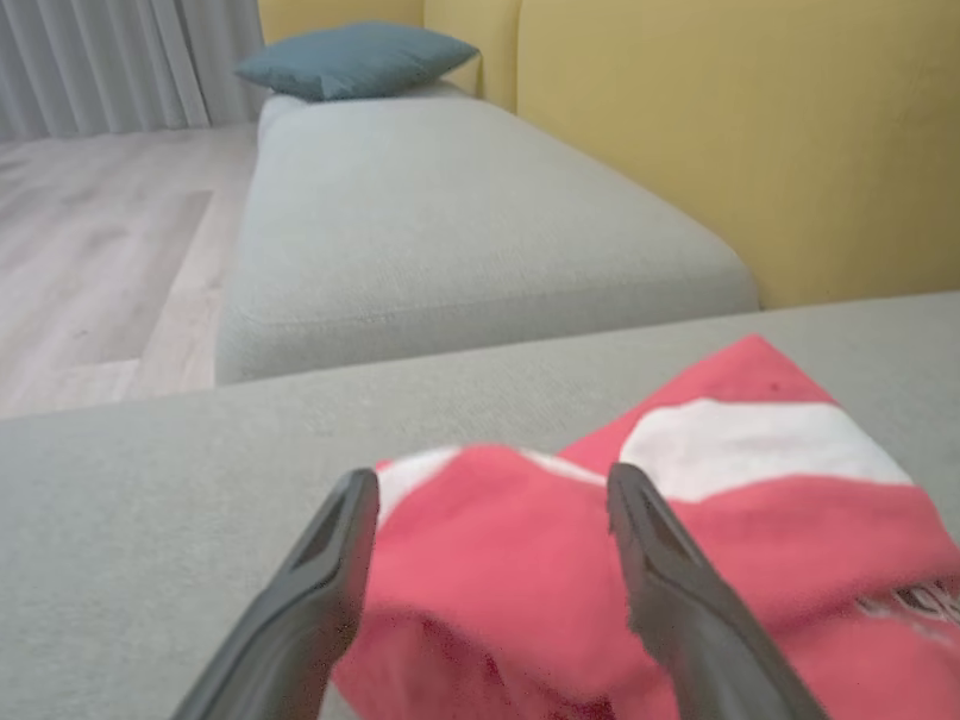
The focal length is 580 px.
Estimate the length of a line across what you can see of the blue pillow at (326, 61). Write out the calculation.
Real size ≈ 63.3 cm
Edges: (238, 67), (475, 53)
Apparent size = √((475 − 238)² + (67 − 53)²) = 237 px
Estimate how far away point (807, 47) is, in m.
0.552
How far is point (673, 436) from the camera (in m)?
0.181
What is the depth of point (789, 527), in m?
0.151
